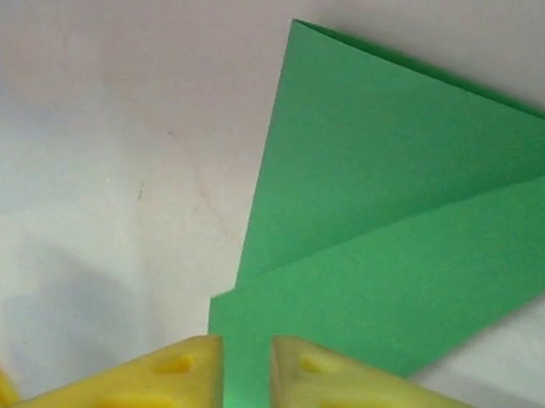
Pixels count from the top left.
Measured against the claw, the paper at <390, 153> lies right.
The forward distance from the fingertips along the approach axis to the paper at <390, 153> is 0.050 m.
